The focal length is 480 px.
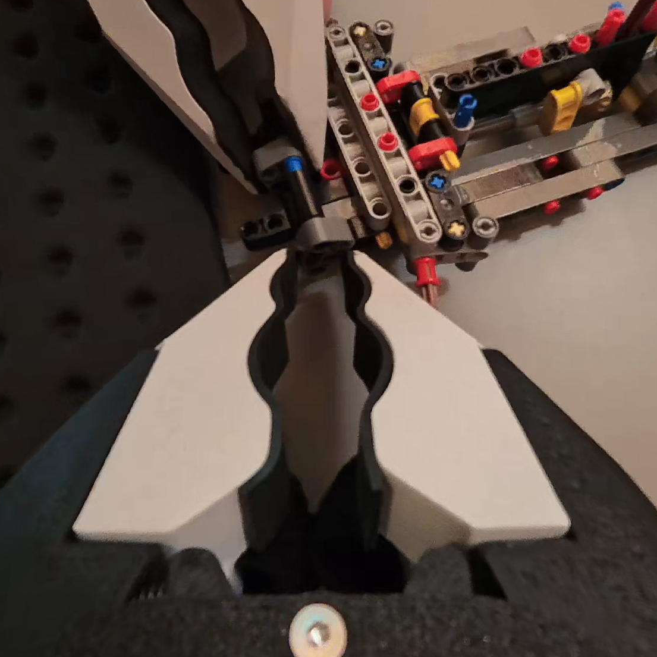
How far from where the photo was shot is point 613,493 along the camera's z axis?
0.227ft

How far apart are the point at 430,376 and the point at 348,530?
8.4 cm

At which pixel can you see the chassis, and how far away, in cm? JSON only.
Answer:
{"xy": [601, 154], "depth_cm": 15.9}

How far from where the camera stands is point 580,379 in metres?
0.161

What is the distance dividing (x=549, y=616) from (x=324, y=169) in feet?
0.425

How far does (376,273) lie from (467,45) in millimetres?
104

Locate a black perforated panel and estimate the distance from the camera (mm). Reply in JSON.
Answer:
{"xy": [34, 106], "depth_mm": 166}

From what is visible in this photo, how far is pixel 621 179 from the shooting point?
15.8 cm

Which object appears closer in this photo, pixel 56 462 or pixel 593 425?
pixel 56 462

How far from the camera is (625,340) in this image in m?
0.162

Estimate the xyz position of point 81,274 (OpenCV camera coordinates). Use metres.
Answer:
(-0.079, -0.018, 0.153)

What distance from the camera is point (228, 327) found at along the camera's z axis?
0.331ft

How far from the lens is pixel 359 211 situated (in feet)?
0.493

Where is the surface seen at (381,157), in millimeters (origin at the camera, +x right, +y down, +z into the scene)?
(16, -51, 139)

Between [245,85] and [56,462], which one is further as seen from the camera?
[245,85]

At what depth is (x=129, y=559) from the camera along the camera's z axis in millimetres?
62

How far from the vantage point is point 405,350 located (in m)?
0.095

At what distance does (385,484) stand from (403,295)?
2.03 inches
